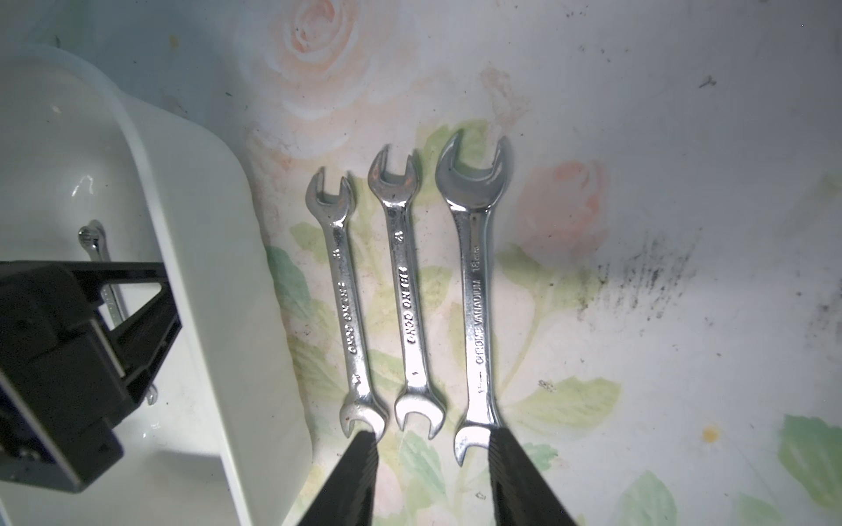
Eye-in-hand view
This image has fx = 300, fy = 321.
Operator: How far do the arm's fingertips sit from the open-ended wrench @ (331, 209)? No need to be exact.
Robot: 5 inches.
